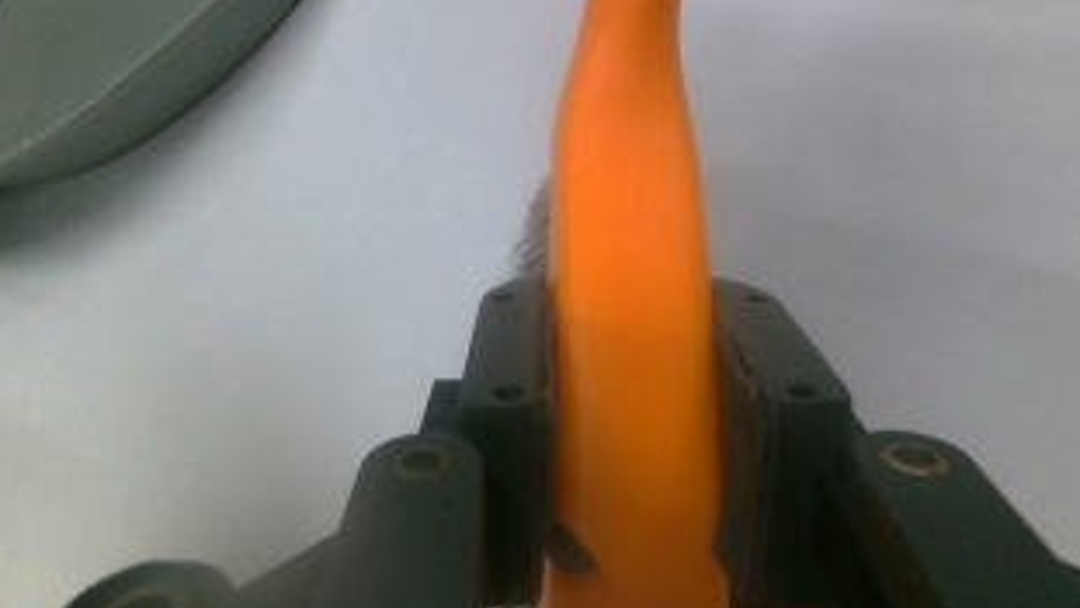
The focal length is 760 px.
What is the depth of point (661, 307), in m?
0.087
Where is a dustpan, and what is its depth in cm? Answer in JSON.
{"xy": [46, 26], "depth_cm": 29.1}
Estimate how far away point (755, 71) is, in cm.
17.8
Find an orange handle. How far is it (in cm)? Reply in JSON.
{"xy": [633, 310], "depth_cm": 8.7}
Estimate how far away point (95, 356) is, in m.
0.217
